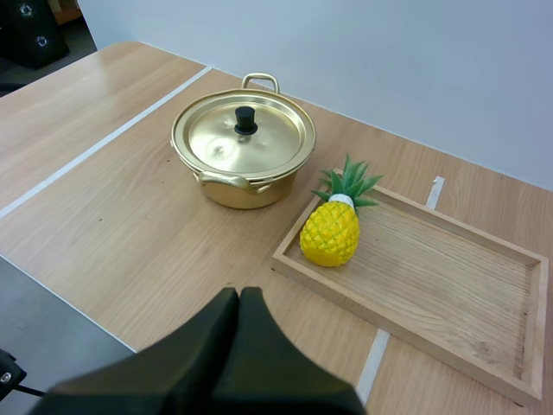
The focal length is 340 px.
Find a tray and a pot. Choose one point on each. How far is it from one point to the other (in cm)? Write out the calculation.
Tray: at (441, 277), depth ≈ 36.4 cm
Pot: at (244, 150), depth ≈ 37.8 cm
Difference in the image plane ≈ 25.7 cm
Depth difference = 37.8 - 36.4 = 1.4 cm
Distance = √(difference in the image plane² + depth difference²) = √(25.7² + 1.4²) = 25.7 cm
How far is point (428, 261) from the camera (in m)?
0.375
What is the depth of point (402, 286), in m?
0.354
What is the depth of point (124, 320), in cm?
32.6
